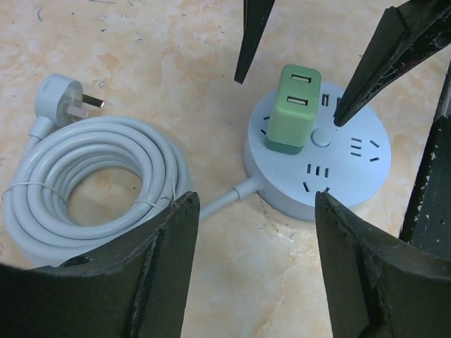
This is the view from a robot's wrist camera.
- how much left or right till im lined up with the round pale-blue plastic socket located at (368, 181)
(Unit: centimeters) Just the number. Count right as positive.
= 7.9
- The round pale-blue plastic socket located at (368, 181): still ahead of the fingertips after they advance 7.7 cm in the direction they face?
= no
